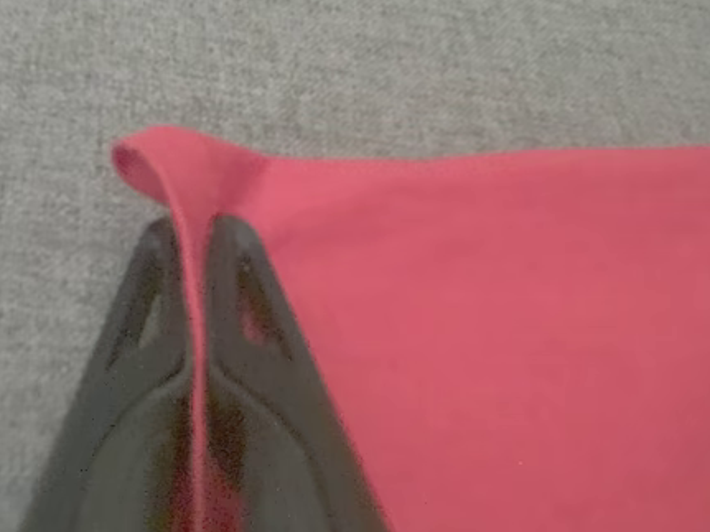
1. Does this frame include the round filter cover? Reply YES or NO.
NO
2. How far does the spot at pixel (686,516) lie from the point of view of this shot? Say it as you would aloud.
Eleven centimetres
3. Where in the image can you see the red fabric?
(707,399)
